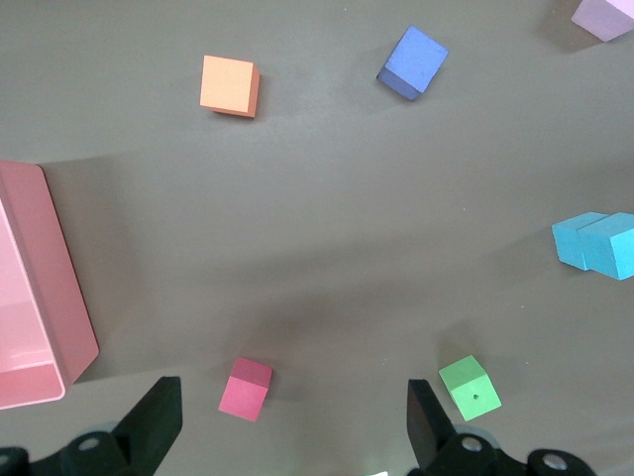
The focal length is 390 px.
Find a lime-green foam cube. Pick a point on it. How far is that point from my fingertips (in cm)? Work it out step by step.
Where the fingertips would meet: at (296, 387), depth ≈ 16.4 cm
Lime-green foam cube: at (468, 382), depth ≈ 56.8 cm
Ahead = object depth - fingertip depth = 56.8 - 16.4 = 40.4 cm
Right of the fingertips ≈ 23.0 cm
Down from the fingertips ≈ 14.6 cm
Distance = sqrt(ahead^2 + right^2 + down^2) = sqrt(40.4^2 + 23.0^2 + 14.6^2) = 48.7 cm
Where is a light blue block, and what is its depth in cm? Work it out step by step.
Position in the image: (565, 230)
Edges: (564, 261), (582, 214)
Apparent size = sqrt((582 - 564)^2 + (261 - 214)^2) = 50 px
True size ≈ 7.4 cm
Distance = focal length * true size / apparent size = 390 * 7.4 / 50 = 57.7 cm
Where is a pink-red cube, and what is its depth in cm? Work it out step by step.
Position in the image: (250, 379)
Edges: (237, 415), (256, 362)
Apparent size = sqrt((256 - 237)^2 + (415 - 362)^2) = 56 px
True size ≈ 8.0 cm
Distance = focal length * true size / apparent size = 390 * 8.0 / 56 = 55.7 cm
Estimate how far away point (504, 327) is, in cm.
61.1
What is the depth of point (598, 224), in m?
0.516
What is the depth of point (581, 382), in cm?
63.4
